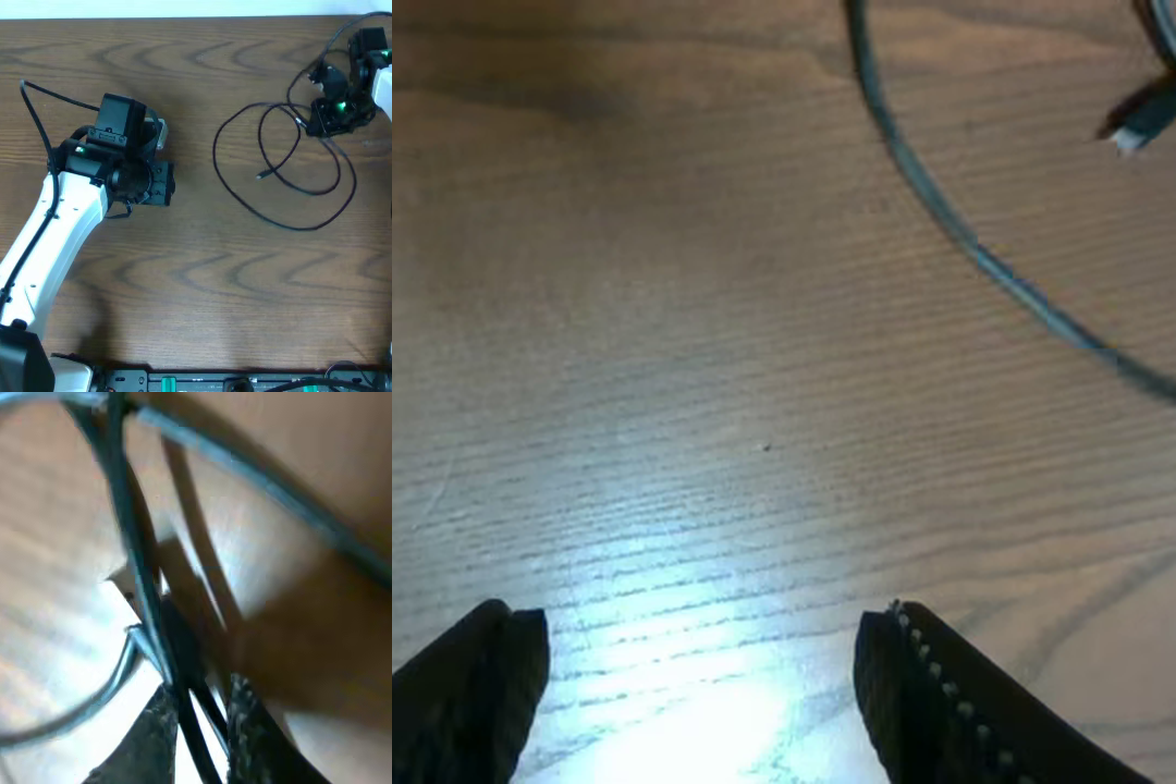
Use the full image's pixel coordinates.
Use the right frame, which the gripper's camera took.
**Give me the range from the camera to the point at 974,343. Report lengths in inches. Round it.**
About 10 in from the camera.

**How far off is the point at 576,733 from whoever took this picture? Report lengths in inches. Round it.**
Maybe 9 in.

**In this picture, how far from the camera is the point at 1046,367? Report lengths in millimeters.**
Its depth is about 254 mm.

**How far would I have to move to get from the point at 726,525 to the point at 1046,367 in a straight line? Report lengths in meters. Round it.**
They're about 0.12 m apart.

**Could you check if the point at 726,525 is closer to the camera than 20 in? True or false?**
true

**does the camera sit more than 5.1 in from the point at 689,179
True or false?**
true

